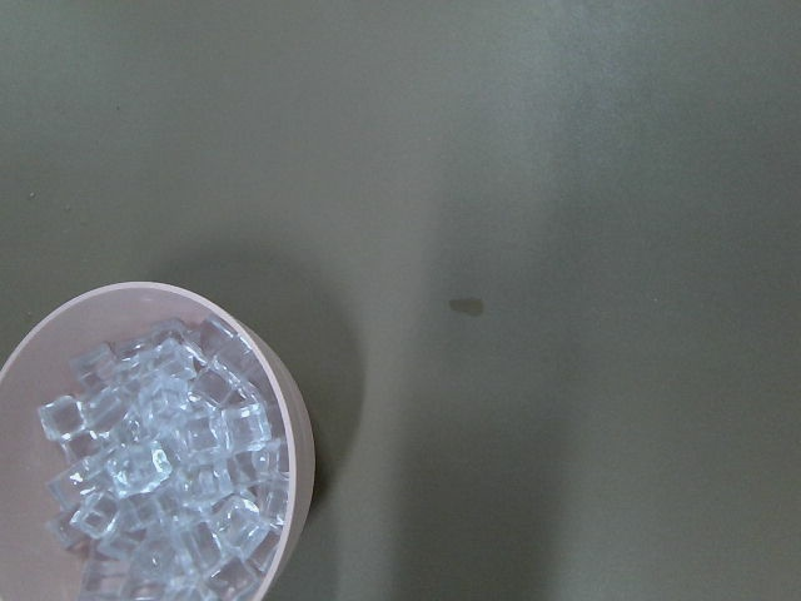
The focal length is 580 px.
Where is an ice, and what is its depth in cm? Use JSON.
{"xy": [59, 416], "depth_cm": 35.8}
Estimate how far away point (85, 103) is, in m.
0.471
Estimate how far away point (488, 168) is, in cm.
37.0
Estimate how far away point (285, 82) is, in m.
0.422
